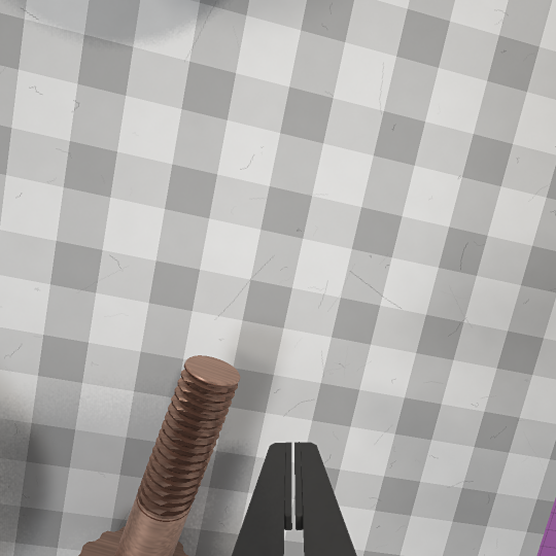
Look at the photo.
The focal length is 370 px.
How far must I push the gripper forward so the fingertips line up with the bolt (centimeters)? Digits only. 2.2
For a student exercise: find the displacement, in the gripper frame, from the fingertips to the spot at (206,131). Report lengths in centimeters. Digits only. Positive means left and down and forward. (3.2, -8.6, 6.4)
How far across, left or right, is the bolt from the jaws (centimeters)? Digits only. Use signs: + is left. 3.8
